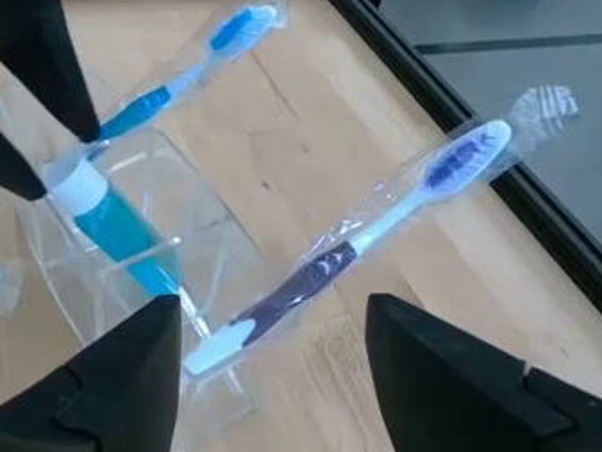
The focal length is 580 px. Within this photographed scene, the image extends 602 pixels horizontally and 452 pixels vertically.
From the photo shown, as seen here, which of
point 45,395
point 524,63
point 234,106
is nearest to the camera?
point 45,395

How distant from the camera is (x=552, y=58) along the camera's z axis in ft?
8.354

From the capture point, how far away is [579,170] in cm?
204.0

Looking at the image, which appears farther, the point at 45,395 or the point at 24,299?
the point at 24,299

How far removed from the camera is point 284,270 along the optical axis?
13.46 inches

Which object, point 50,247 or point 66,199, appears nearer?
point 66,199

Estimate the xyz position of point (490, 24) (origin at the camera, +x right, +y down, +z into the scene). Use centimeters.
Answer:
(80.3, -87.3, 262.7)

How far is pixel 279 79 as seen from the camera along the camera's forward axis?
1.553 ft

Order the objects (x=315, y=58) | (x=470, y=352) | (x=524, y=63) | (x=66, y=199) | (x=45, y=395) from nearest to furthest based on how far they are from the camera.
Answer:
(x=45, y=395) → (x=470, y=352) → (x=66, y=199) → (x=315, y=58) → (x=524, y=63)

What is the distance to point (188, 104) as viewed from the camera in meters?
0.424

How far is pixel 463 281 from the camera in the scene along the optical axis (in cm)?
37.3

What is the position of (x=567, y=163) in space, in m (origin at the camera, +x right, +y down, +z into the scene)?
(0.866, -0.208, 2.055)

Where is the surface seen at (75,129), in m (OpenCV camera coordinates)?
(-0.096, -0.041, 0.235)

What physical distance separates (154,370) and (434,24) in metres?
2.651

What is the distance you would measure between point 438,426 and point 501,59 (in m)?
2.562

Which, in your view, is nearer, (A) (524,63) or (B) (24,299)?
(B) (24,299)

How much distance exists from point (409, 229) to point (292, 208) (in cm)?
7.8

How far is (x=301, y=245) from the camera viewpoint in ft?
1.180

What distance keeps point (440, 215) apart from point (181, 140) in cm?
18.4

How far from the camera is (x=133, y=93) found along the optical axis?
1.363 feet

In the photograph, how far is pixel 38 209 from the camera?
0.324m

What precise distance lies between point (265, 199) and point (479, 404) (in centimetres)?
31.1

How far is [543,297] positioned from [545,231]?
2.07 inches
